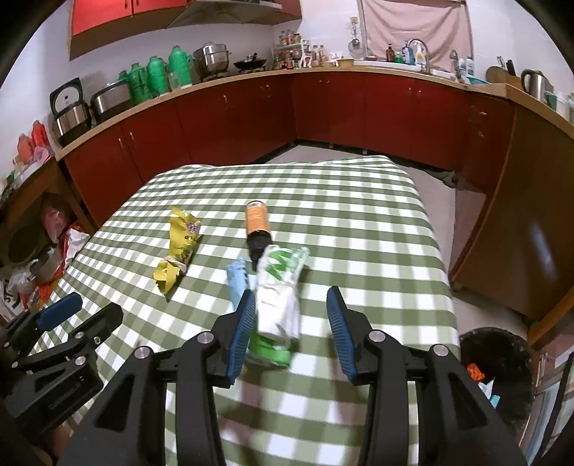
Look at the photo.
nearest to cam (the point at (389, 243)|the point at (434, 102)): the point at (389, 243)
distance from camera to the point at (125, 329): 14.6 centimeters
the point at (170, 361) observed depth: 6.3 centimeters
